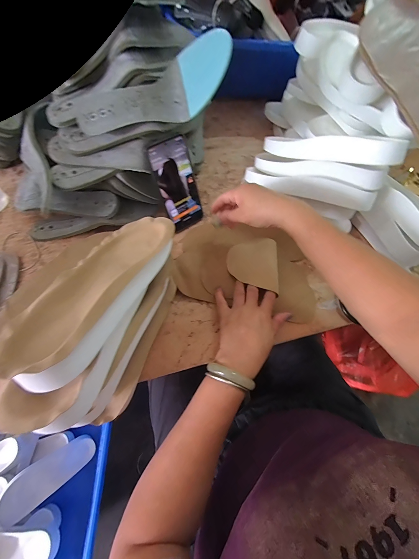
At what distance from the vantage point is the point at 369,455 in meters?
0.203

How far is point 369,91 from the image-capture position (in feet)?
1.222

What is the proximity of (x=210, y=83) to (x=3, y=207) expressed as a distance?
1.554ft

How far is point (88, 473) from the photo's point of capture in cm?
70.5

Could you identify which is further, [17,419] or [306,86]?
[306,86]

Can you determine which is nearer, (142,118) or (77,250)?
(142,118)

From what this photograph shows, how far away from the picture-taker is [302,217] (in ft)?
1.048

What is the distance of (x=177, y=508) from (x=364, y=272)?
0.354 metres

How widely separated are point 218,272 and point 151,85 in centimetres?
31.4

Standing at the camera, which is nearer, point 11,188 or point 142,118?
point 142,118

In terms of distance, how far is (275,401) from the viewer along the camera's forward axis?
423 millimetres

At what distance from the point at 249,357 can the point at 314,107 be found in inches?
21.84

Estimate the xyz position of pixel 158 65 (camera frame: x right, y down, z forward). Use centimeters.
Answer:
(-7.7, -32.4, 35.4)

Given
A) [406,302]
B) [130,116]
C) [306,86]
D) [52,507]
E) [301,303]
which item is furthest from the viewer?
[52,507]

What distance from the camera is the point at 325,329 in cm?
40.9

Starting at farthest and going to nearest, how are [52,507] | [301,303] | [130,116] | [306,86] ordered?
[52,507]
[306,86]
[301,303]
[130,116]

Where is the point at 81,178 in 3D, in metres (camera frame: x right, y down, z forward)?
(-0.218, -0.172, 0.398)

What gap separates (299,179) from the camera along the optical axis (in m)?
0.419

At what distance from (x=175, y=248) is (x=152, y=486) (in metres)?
0.355

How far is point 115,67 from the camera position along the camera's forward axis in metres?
0.351

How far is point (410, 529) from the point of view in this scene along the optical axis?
6.17 inches

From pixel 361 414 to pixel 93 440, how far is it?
0.747 meters

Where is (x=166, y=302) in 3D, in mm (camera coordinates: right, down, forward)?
(-71, 37, 383)
